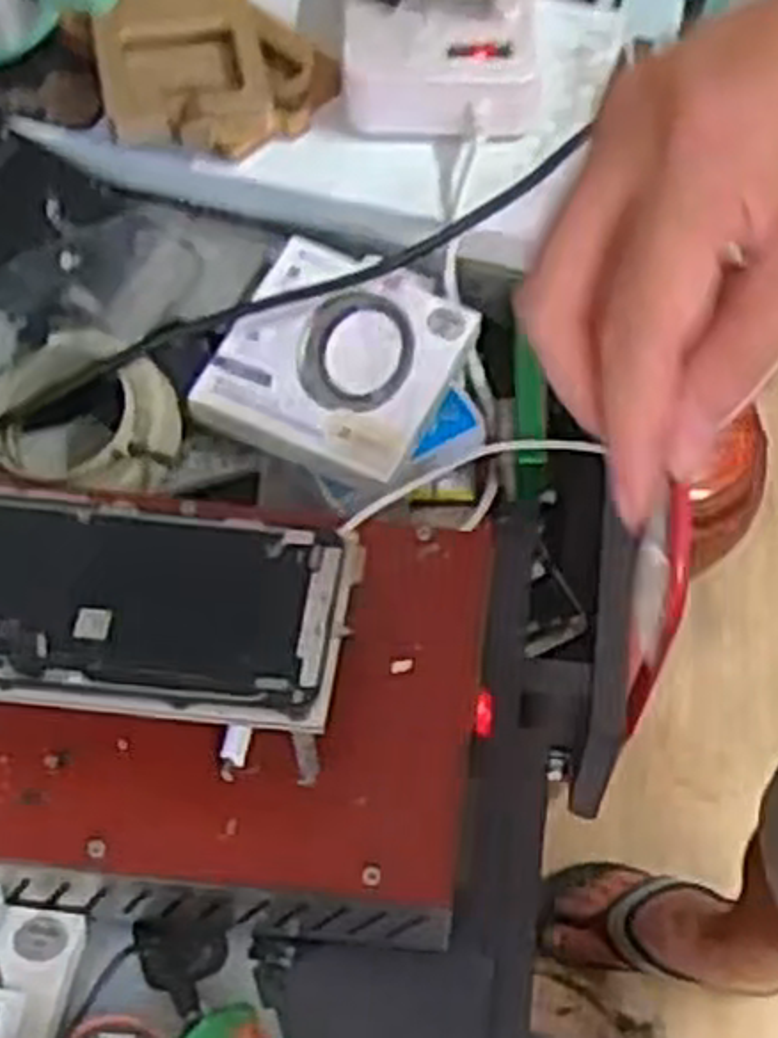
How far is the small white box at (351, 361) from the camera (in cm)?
62.2
